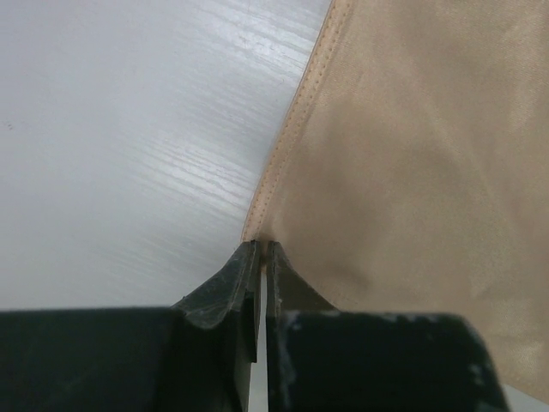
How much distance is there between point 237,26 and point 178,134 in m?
0.049

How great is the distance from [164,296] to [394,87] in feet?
0.458

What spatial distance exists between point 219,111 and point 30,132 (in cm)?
8.8

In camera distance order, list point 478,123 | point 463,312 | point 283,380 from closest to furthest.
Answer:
point 283,380
point 478,123
point 463,312

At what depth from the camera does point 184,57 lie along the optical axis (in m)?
0.135

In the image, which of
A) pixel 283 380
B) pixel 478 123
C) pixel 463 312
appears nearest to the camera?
pixel 283 380

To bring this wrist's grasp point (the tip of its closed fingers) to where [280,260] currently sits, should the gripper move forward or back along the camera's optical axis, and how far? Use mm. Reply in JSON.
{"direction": "back", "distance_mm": 36}

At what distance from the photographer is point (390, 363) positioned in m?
0.030

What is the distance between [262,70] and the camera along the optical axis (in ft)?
0.439

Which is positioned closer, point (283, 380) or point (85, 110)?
point (283, 380)

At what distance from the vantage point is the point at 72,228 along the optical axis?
159 millimetres

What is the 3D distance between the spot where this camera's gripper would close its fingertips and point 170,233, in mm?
46

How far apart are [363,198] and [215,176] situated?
6.4cm

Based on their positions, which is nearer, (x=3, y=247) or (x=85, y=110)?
(x=85, y=110)

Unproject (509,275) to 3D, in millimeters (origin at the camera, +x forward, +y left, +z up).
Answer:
(145, -101, -29)

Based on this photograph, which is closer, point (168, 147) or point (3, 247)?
point (168, 147)

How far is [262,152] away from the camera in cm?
14.2

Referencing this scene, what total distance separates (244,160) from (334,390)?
0.400ft

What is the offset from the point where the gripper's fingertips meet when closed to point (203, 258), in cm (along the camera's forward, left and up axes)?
(0.8, 3.0, -0.7)

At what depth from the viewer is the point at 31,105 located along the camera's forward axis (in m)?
0.146

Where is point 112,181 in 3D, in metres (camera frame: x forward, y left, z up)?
(0.151, 0.075, 0.013)

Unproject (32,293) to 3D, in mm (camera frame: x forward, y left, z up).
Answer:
(171, 127, -44)

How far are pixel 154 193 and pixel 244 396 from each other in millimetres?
101

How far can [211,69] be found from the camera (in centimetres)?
13.5

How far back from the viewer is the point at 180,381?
1.59 inches

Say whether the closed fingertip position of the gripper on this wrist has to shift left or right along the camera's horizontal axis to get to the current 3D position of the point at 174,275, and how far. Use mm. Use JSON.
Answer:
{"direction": "left", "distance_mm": 45}

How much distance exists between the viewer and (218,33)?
13.2 centimetres
